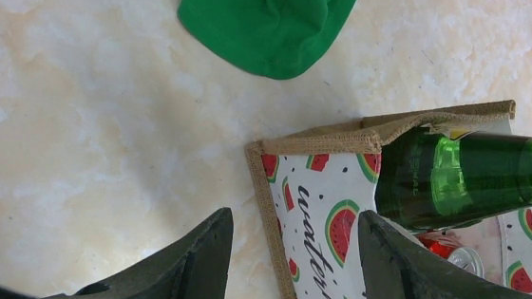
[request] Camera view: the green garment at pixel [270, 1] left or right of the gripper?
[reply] Left.
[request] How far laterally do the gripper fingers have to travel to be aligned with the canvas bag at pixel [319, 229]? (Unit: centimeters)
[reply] Right 1.6 centimeters.
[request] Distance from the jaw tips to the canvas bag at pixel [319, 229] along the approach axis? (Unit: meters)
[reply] About 0.047 meters.
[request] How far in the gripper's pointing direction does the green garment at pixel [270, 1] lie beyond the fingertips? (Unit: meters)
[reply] About 0.214 meters.
